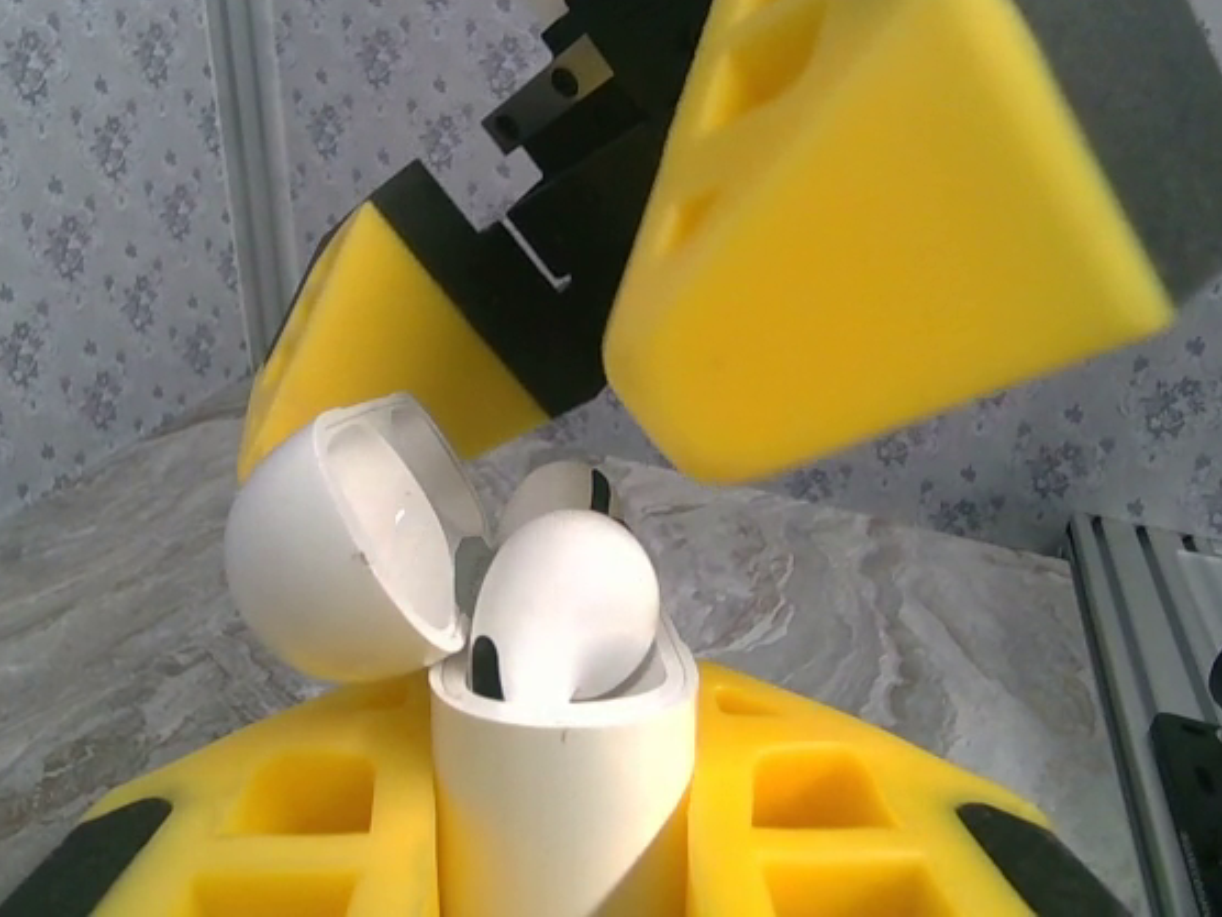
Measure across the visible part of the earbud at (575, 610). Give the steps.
Real span ≈ 1.5 cm
Endpoints: (475, 610), (658, 610)
Apparent span = 658 − 475 = 183 px
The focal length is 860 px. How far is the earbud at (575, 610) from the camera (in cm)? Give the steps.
Distance = focal length × real span ÷ apparent span = 860 × 1.5 ÷ 183 = 7.0 cm
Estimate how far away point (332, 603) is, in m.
0.067
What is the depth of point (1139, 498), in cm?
64.9
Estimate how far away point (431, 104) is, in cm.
74.3
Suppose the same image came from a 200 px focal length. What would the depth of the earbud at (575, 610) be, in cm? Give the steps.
Distance = focal length × real span ÷ apparent span = 200 × 1.5 ÷ 183 = 1.6 cm
